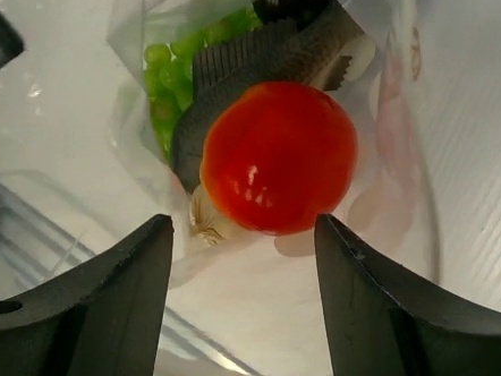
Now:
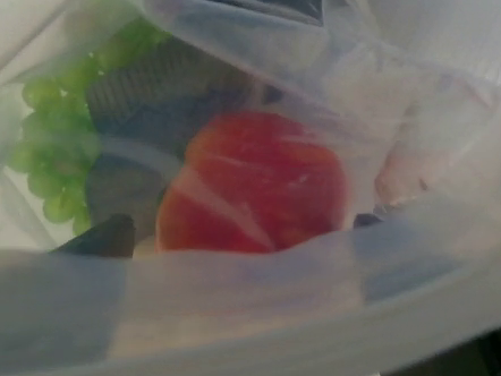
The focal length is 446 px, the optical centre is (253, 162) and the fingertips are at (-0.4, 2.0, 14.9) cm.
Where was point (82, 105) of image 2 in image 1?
[188, 67]
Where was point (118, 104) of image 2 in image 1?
[215, 69]
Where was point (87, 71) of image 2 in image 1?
[197, 42]
